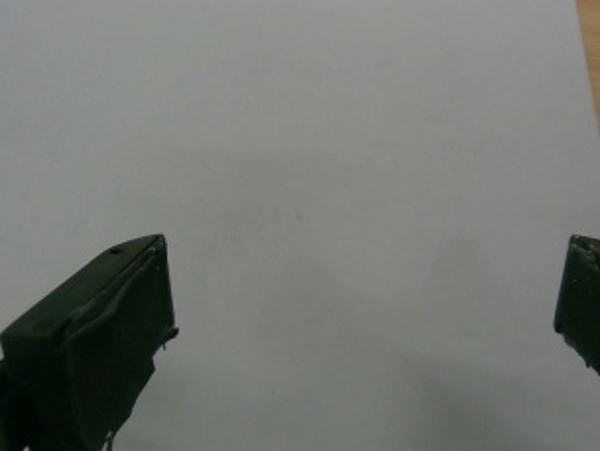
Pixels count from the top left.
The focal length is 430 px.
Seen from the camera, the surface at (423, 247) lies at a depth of 15.5 centimeters.
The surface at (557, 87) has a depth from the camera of 19.9 centimeters.
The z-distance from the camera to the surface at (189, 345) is 13.7 centimeters.
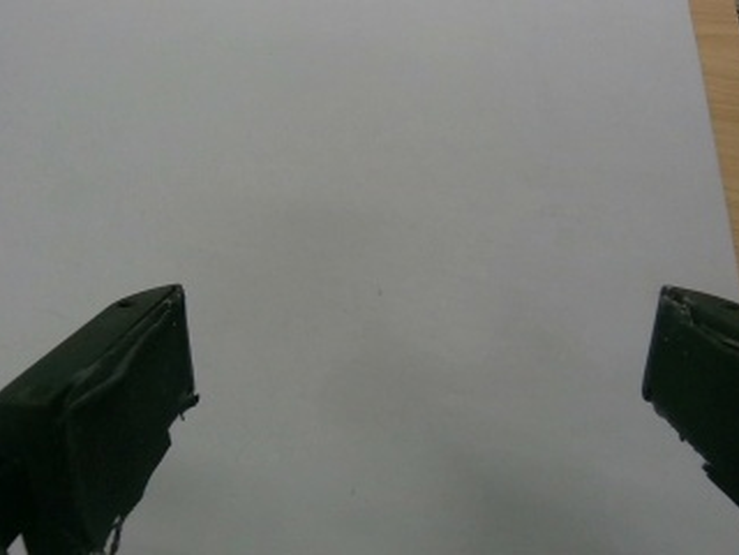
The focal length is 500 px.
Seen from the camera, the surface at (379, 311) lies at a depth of 16.5 centimeters.
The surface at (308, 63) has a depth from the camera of 23.2 centimeters.
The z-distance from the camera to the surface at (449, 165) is 20.0 centimeters.
